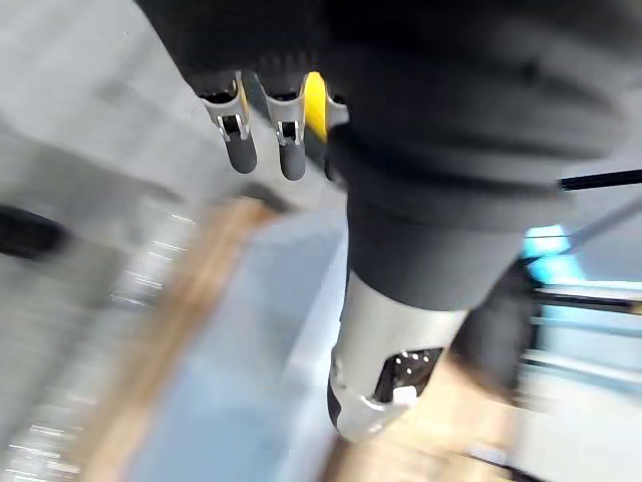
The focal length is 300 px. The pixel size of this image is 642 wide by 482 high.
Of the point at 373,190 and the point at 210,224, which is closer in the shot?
the point at 373,190

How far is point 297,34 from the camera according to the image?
62 millimetres

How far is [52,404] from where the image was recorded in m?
0.432

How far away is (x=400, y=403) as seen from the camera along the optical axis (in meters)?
0.103

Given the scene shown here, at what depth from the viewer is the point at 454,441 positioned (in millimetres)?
240

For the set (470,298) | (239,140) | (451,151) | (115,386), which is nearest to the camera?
(451,151)

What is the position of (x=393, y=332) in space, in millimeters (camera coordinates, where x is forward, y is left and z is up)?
(87, -19, -24)

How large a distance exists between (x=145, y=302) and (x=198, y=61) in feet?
1.706

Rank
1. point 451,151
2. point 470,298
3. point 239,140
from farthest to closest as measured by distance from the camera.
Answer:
point 239,140 → point 470,298 → point 451,151

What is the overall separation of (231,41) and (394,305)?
0.245 ft

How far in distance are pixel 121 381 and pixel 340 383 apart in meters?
0.518

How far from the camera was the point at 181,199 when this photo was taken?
53.4 centimetres

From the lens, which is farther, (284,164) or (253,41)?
(284,164)

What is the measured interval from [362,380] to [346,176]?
70mm

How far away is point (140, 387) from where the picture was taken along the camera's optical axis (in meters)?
0.489

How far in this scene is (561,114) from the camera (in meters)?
0.050

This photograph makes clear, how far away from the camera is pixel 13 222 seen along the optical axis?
0.408 metres

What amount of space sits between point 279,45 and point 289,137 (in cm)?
8.4

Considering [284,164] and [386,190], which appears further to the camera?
[284,164]

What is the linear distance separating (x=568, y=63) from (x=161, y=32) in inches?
3.33

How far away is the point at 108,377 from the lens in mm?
470

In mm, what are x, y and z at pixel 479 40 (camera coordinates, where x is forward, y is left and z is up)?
(43, -22, 30)

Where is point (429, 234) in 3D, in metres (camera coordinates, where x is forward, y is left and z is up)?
(0.067, -0.022, 0.003)
